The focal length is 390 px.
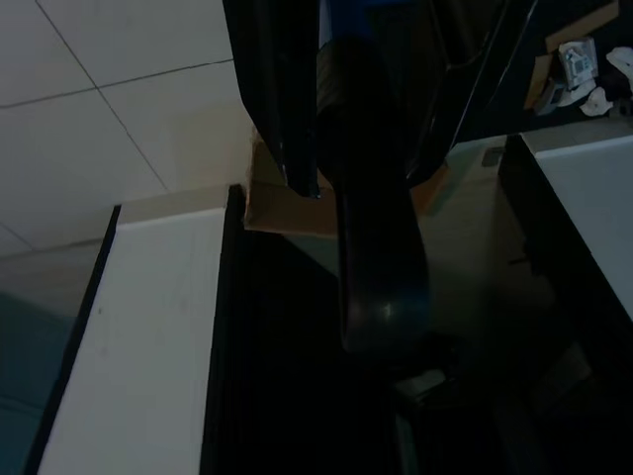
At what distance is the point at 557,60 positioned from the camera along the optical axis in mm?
803

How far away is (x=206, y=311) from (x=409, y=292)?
2.720 ft

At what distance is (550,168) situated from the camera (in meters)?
0.89

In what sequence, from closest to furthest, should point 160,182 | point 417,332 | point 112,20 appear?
point 417,332, point 112,20, point 160,182

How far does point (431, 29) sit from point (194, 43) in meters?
0.82

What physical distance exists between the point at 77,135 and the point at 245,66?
39.08 inches

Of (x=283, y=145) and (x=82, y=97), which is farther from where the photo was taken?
(x=82, y=97)

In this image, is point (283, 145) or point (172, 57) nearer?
point (283, 145)

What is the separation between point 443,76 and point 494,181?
1136mm

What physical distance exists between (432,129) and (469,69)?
0.043 ft

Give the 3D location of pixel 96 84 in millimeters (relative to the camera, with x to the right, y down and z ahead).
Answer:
(-459, -324, 807)

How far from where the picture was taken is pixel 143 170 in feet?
3.17

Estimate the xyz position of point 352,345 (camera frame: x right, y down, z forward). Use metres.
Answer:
(0.006, 0.018, 0.065)

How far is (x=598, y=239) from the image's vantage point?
0.78 m

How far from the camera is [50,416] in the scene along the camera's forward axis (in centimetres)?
76.0

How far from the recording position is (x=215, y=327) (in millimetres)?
813

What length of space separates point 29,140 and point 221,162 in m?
0.43

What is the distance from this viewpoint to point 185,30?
745 millimetres

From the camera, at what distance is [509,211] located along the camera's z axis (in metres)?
1.19

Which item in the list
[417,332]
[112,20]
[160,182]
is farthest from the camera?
[160,182]

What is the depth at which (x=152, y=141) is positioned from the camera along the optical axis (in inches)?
35.80

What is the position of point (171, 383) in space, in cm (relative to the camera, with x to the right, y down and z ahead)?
(-28.6, 28.1, 76.3)

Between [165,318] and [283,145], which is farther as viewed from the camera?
[165,318]
